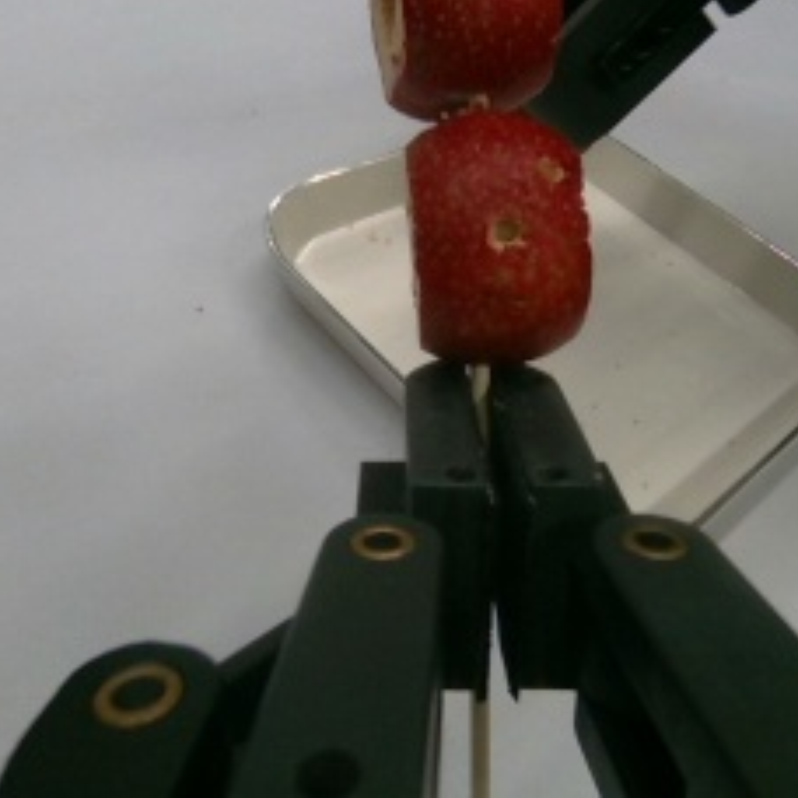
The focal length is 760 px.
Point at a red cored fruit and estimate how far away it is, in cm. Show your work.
Location: (502, 229)
Opposite edges: (491, 115), (509, 363)
Span in pixels = sqrt((509 - 491)^2 + (363 - 115)^2) = 249 px
Real span ≈ 2.9 cm
Distance = focal length * real span / span in pixels = 760 * 2.9 / 249 = 8.9 cm
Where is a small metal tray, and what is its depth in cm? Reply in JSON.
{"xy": [712, 362], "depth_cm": 23.8}
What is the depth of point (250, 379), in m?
0.204
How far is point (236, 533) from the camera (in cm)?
17.3
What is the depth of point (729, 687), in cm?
5.2
